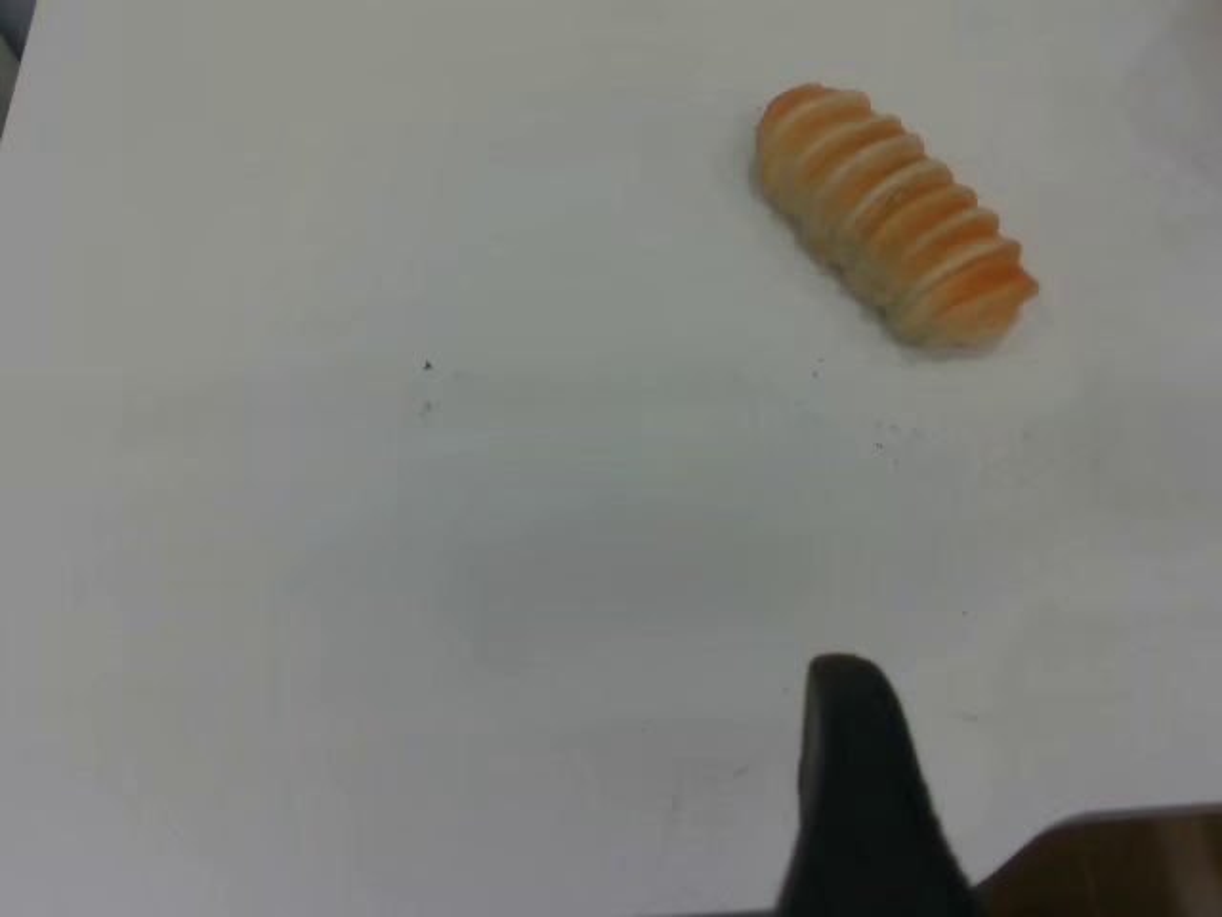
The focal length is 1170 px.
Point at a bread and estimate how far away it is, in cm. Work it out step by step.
Position in the image: (881, 211)
Edge pixels: (772, 102), (1003, 333)
Size in the image = sqrt((1003 - 772)^2 + (333 - 102)^2) = 327 px
Physical size ≈ 14.7 cm
Distance = focal length * physical size / size in the image = 1170 * 14.7 / 327 = 52.6 cm
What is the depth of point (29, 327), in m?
0.518
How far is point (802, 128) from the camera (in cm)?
50.9
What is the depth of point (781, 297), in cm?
51.3
